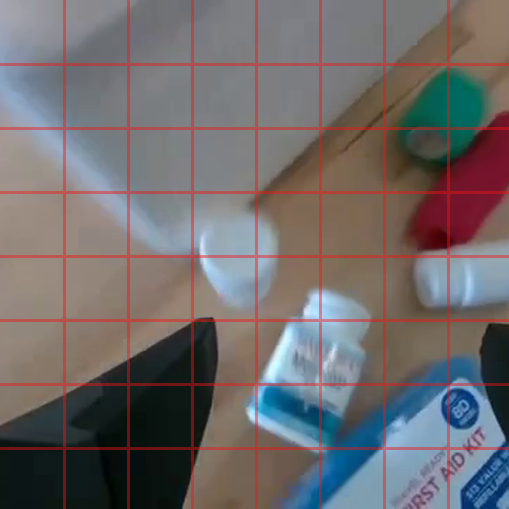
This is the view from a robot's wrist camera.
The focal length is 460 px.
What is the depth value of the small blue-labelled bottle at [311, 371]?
10 inches

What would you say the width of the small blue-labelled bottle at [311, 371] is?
2 inches

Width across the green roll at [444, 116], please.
2 inches

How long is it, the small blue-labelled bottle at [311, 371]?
3 inches

